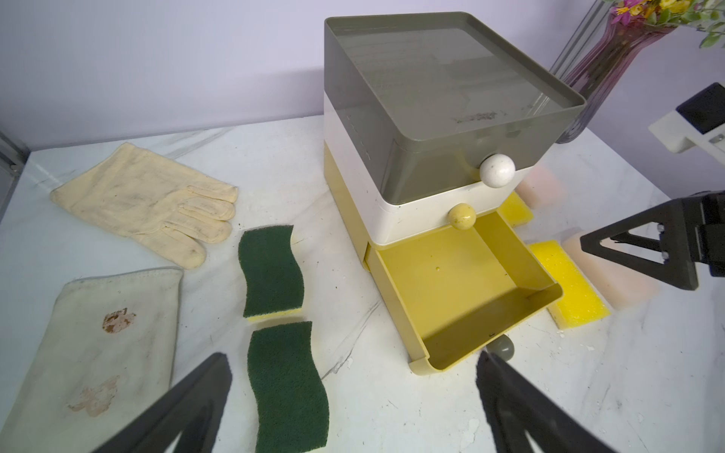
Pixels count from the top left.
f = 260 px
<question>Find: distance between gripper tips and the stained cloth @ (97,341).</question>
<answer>The stained cloth is 34.4 cm away.</answer>
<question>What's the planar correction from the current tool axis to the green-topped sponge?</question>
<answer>Adjust 6.9 cm to the left and 17.2 cm down.</answer>
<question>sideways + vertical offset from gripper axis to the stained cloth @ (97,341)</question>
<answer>Aligning the claw with the stained cloth @ (97,341) in the gripper frame takes 28.2 cm to the left and 14.7 cm down.</answer>
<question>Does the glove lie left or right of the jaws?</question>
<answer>From what I can see, left.</answer>
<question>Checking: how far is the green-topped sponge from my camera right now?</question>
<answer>It's roughly 26.1 cm from the lens.</answer>
